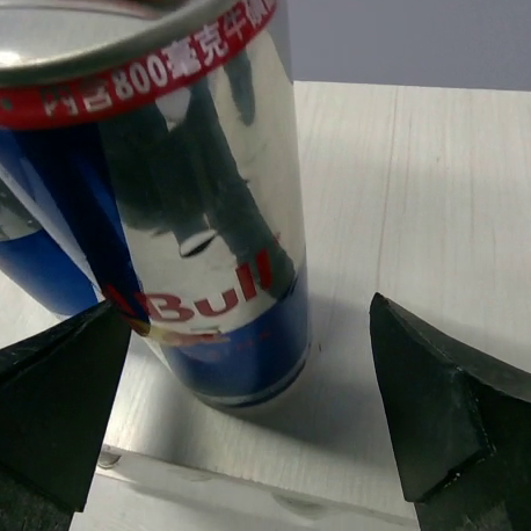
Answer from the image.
how far is the can at (132, 113) off the gripper centerline, left or right?
Left: 1.0 centimetres.
Quick one: depth of the can at (132, 113)?
[A] 10.7 centimetres [B] 21.8 centimetres [C] 44.4 centimetres [D] 5.3 centimetres
D
